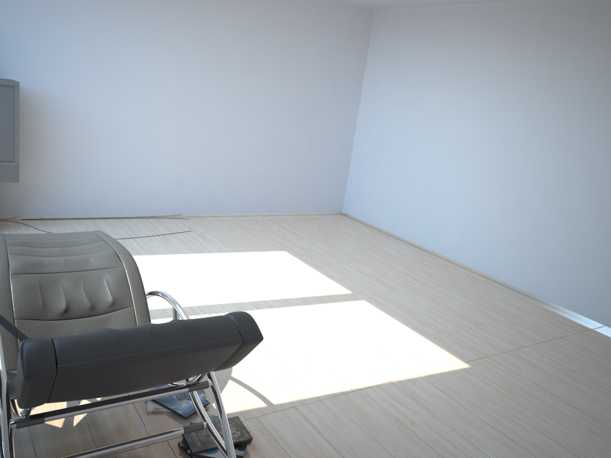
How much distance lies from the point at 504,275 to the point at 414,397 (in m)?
2.91

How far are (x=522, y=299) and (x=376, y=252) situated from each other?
1704 mm

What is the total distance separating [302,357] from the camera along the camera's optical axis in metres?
3.59

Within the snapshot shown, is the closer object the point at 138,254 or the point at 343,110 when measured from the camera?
the point at 138,254

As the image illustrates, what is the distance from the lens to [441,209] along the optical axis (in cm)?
645

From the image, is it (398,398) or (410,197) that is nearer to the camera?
(398,398)

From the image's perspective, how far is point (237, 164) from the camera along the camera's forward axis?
6.84 metres

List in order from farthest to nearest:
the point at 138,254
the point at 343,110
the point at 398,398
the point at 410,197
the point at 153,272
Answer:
1. the point at 343,110
2. the point at 410,197
3. the point at 138,254
4. the point at 153,272
5. the point at 398,398

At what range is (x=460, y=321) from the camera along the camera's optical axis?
460 centimetres

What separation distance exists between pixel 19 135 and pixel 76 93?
2.34 feet

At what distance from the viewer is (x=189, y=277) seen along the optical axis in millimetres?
4709

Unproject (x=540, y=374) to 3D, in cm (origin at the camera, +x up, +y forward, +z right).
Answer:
(-106, 385, 171)

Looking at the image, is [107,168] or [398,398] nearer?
[398,398]

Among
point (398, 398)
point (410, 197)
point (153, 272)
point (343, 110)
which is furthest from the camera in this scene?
point (343, 110)

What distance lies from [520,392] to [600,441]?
540mm

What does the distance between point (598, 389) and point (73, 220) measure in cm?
524

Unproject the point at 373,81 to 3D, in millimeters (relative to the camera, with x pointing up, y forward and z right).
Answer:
(2063, 7393, 946)

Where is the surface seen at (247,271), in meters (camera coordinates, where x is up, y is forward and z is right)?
(-0.40, 5.08, -0.55)

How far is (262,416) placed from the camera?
2.89m

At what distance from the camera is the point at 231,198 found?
694 centimetres

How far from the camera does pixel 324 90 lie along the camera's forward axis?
7243mm

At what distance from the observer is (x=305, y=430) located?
2824 millimetres

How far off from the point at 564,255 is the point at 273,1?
14.5 ft
